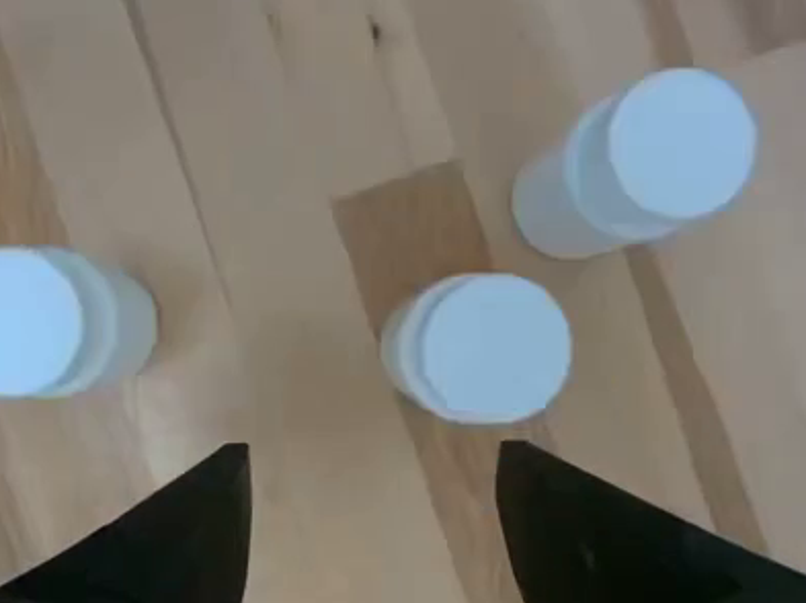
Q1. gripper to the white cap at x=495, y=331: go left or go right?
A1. Right

